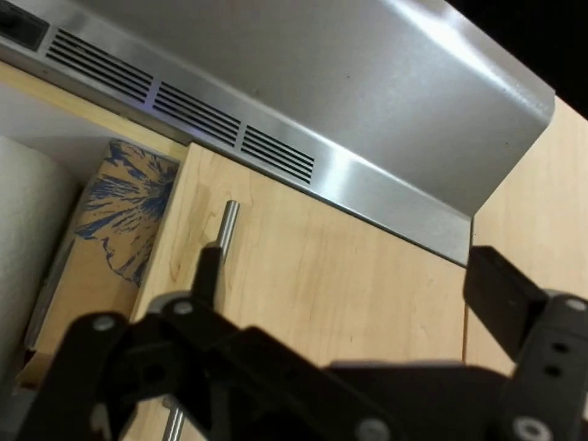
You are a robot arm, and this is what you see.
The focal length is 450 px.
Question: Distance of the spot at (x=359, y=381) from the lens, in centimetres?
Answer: 9.3 centimetres

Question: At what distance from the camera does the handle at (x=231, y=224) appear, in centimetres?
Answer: 36.9 centimetres

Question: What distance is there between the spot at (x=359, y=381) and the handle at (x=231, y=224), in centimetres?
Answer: 28.5 centimetres

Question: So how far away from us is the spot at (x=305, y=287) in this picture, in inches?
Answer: 16.9 inches

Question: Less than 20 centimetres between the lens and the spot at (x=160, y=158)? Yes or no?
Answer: No

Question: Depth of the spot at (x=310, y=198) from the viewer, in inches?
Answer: 18.1 inches

